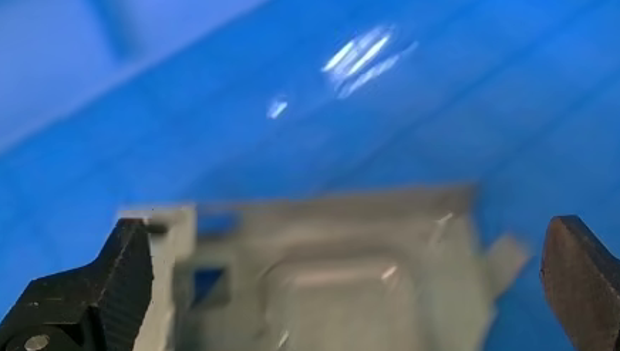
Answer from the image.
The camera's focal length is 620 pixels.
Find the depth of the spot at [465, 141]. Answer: ~10.1 inches.
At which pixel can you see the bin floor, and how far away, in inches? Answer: [549, 73], 10.7 inches
